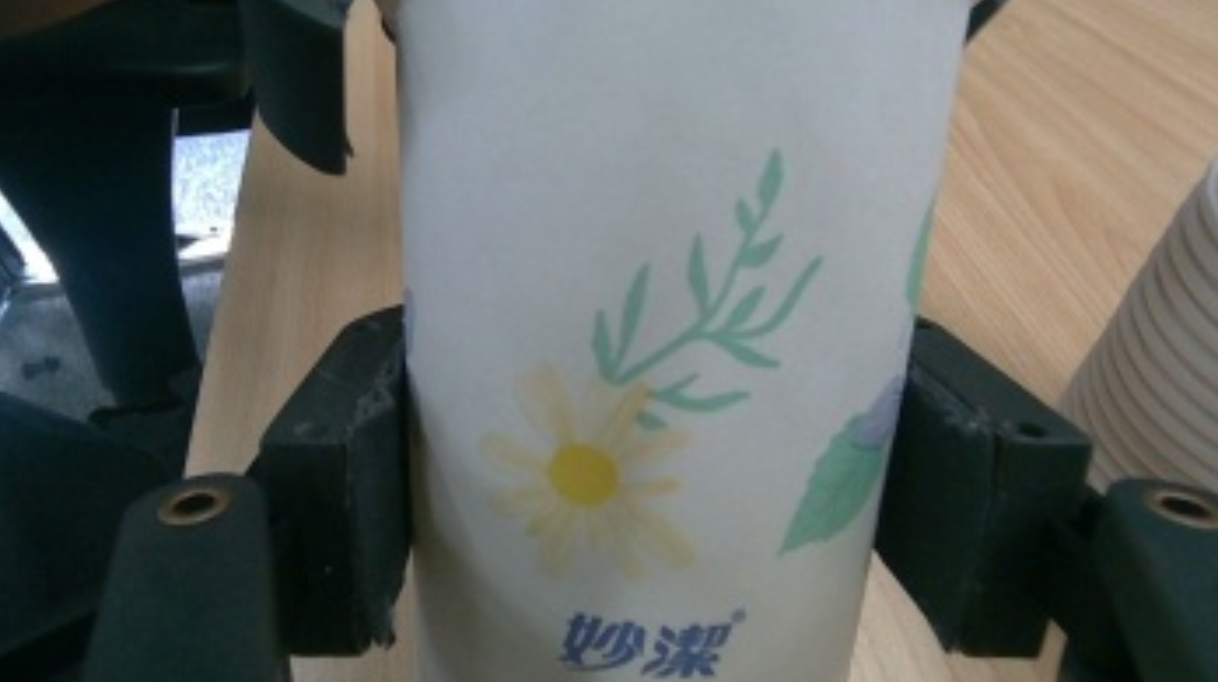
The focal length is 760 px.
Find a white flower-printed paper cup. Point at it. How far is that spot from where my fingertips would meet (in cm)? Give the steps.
Where the fingertips would meet: pixel (624, 372), depth ≈ 11.2 cm
White flower-printed paper cup: pixel (666, 330), depth ≈ 6.6 cm
Ahead = object depth - fingertip depth = 6.6 - 11.2 = -4.6 cm
Right of the fingertips ≈ 0.0 cm
Down from the fingertips ≈ -0.7 cm
Distance = √(ahead² + right² + down²) = √((-4.6)² + 0.0² + (-0.7)²) = 4.7 cm
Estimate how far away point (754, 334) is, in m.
0.07
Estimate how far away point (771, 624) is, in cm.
7.4
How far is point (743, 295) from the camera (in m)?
0.07
